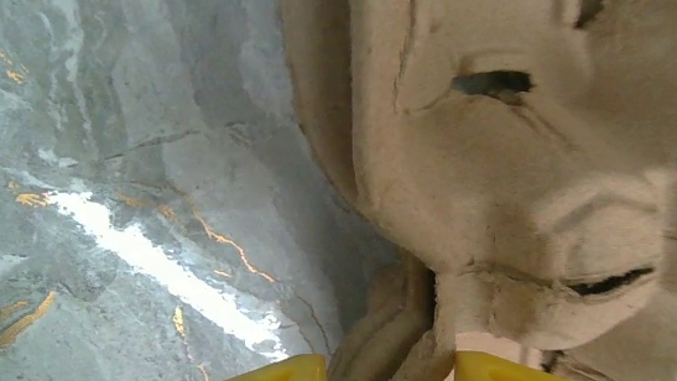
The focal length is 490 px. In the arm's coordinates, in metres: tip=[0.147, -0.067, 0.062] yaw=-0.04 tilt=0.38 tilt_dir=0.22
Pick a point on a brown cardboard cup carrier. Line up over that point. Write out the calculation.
Brown cardboard cup carrier: pixel (524, 146)
Going straight down, the gripper lands at: (387, 378)
Gap right in the image ≈ 0.029 m
Gap up in the image ≈ 0.041 m
Image right, in the arm's axes = (cos(yaw), sin(yaw)) = (cos(-0.04), sin(-0.04)) = (0.999, -0.040)
Image up, in the arm's axes = (-sin(yaw), cos(yaw)) = (0.040, 0.999)
Move = gap right × image right + gap up × image up = 0.029 × (0.999, -0.040) + 0.041 × (0.040, 0.999) = (0.031, 0.040) m
Goal = tip + move = (0.147, -0.067) + (0.031, 0.040) = (0.178, -0.027) m
Distance to move = √(0.031² + 0.040²) = 0.051 m
Lined up to begin with (within 0.02 m)? 0.051 ≥ 0.02, so no
